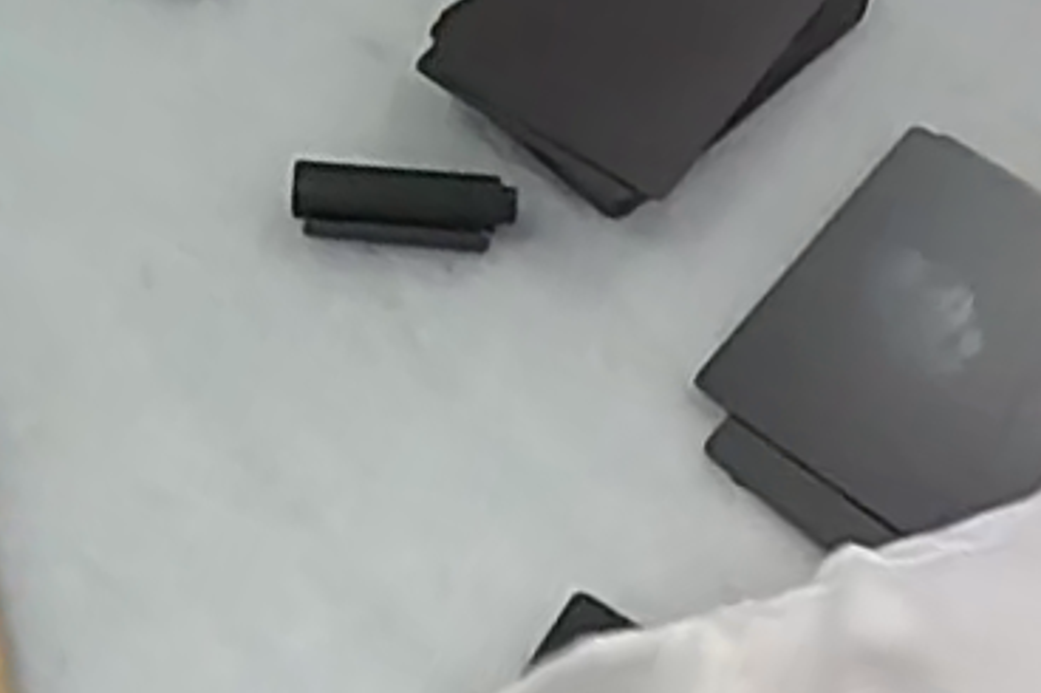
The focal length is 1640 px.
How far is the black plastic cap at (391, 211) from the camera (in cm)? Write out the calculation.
Endpoints: (290, 199), (516, 217)
Physical span ≈ 4.6 cm
Apparent span = √((516 − 290)² + (217 − 199)²) = 227 px
Distance from the camera = focal length × physical span ÷ apparent span = 1640 × 4.6 ÷ 227 = 33.2 cm
